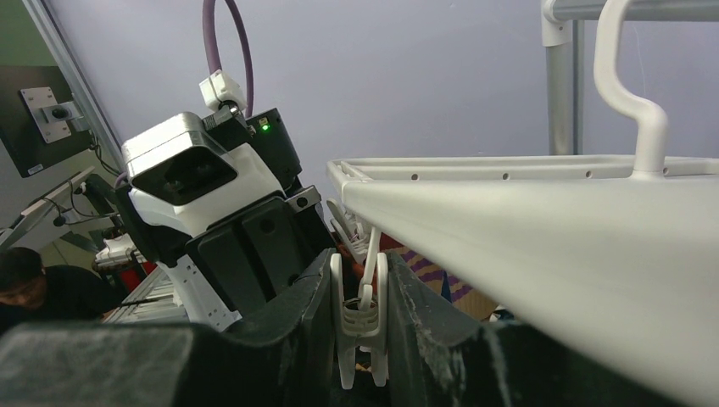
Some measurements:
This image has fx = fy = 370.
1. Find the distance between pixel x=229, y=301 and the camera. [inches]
7.7 inches.
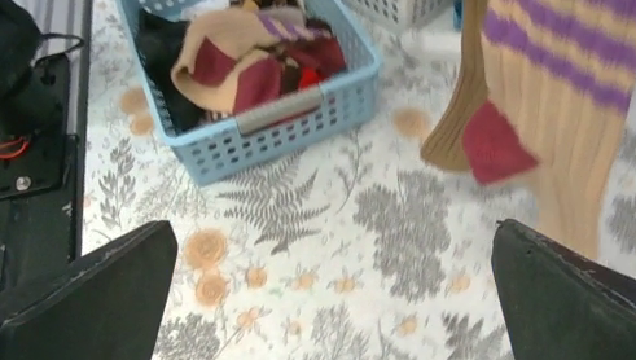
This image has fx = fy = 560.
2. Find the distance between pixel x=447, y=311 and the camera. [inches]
18.1 inches.
